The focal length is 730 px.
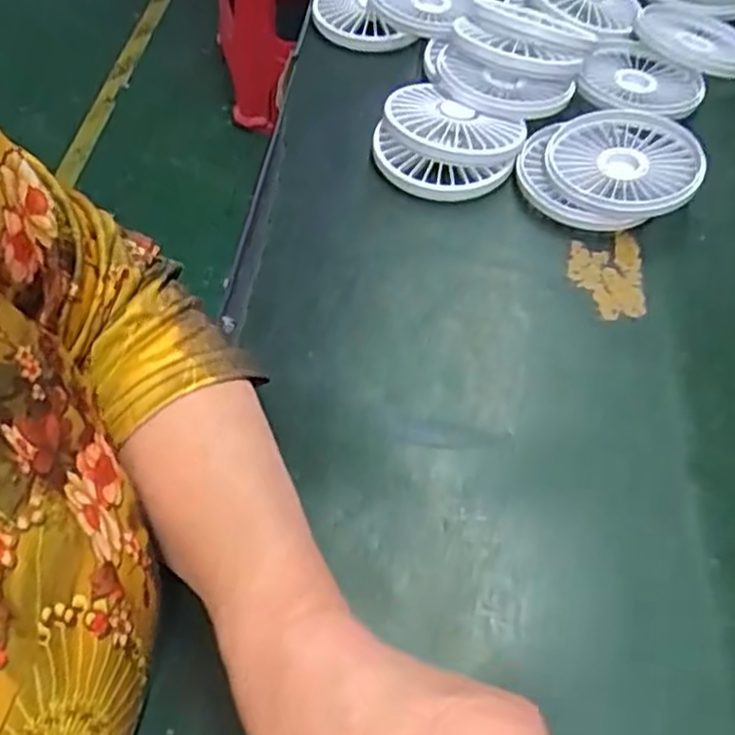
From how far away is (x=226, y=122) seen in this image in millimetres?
1443

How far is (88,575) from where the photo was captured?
217 mm

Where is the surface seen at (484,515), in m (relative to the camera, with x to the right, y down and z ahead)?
(0.052, 0.065, 0.321)

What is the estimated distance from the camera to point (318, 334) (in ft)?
1.241

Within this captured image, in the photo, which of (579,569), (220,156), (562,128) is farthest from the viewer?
(220,156)

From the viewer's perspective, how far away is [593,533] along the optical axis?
0.318 m

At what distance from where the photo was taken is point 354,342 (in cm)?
37.5

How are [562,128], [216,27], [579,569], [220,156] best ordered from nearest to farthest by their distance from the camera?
[579,569]
[562,128]
[216,27]
[220,156]

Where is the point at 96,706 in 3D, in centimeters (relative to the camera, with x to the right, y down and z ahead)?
(-8.0, 10.0, 21.4)

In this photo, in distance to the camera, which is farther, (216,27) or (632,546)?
(216,27)

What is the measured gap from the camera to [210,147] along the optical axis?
59.69 inches

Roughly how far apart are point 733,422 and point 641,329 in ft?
0.215

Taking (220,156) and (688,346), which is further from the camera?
(220,156)

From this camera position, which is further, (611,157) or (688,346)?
(611,157)

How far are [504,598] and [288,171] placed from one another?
0.900 ft

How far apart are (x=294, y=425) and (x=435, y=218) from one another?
0.547ft

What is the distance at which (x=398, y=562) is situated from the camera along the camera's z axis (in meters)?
0.314

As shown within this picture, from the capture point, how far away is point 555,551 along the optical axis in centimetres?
31.2

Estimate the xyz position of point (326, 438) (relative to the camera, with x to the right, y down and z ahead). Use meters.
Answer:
(-0.019, 0.033, 0.341)

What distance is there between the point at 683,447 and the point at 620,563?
0.071 m

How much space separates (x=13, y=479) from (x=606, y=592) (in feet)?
0.762

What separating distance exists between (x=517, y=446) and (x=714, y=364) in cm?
11.7

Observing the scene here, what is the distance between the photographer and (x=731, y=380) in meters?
0.367
